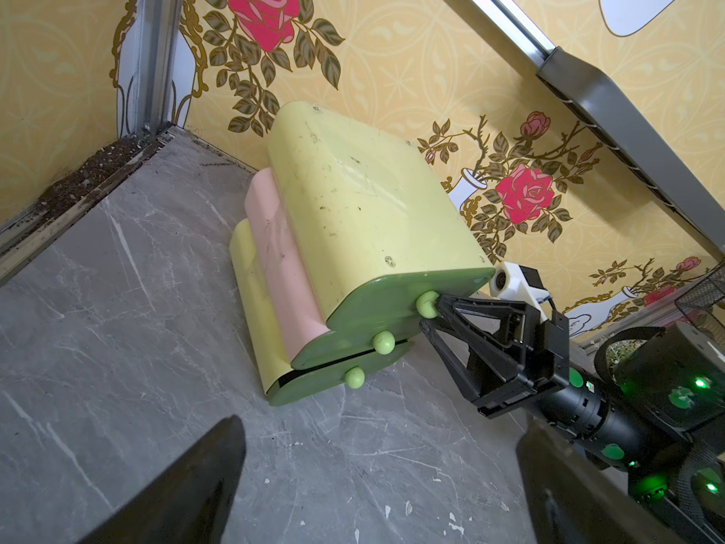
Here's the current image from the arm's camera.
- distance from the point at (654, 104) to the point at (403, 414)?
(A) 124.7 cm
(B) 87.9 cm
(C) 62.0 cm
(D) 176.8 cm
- (C)
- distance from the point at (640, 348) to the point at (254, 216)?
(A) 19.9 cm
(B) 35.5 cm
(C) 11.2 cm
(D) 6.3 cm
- (B)
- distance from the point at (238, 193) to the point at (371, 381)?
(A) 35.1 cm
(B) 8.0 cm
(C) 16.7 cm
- (A)
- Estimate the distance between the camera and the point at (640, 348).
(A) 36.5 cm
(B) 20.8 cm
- (B)
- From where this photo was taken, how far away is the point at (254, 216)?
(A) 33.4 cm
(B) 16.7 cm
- (A)
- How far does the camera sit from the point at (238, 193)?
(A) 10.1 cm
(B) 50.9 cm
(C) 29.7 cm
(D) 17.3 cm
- (B)
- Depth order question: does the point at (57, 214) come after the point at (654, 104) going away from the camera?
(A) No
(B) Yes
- (A)
